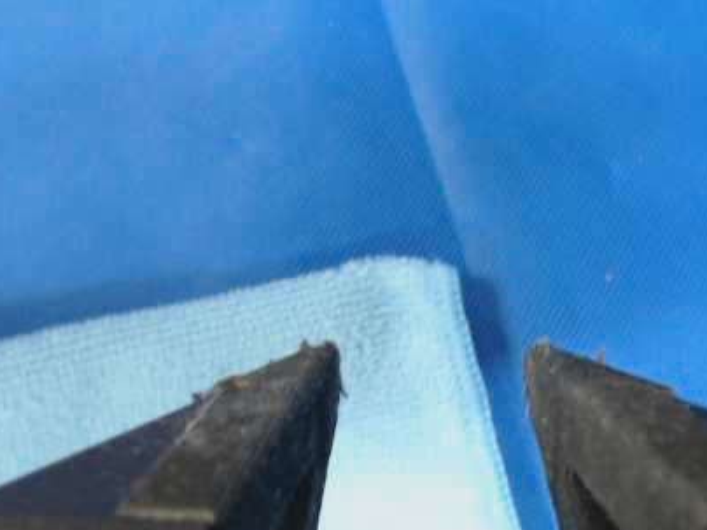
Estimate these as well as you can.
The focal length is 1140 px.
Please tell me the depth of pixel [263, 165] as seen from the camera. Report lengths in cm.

26.1 centimeters

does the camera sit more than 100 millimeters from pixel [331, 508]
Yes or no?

yes

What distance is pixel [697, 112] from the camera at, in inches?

10.5 inches

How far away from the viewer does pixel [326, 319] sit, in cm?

25.0 centimeters

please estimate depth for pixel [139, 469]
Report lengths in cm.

9.9 centimeters

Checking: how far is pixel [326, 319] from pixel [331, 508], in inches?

1.6 inches

